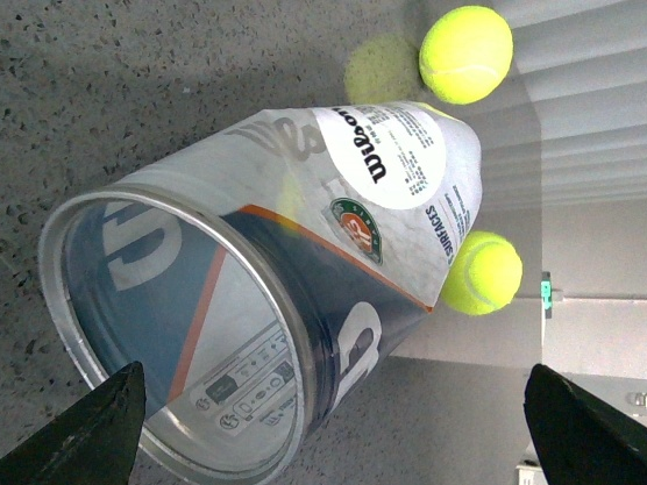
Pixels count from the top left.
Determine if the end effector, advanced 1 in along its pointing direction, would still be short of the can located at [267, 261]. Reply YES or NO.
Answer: NO
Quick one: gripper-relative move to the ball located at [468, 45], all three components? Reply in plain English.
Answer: 4.7 in right, 2.1 in up and 11.4 in forward to reach the ball located at [468, 45].
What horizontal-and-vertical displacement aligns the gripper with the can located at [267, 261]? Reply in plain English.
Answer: 0.5 in left and 0.9 in up, then it's aligned.
